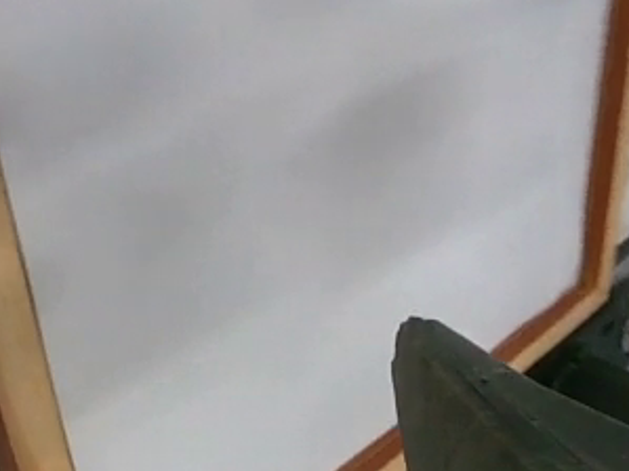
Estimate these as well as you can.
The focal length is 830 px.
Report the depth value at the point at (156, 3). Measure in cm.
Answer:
21.2 centimeters
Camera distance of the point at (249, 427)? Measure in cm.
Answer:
29.7 centimeters
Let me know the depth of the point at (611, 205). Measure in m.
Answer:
0.434 meters
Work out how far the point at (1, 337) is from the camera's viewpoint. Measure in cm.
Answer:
18.6 centimeters
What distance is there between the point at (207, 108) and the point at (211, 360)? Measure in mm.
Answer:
86 millimeters
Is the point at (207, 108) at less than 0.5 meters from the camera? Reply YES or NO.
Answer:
YES
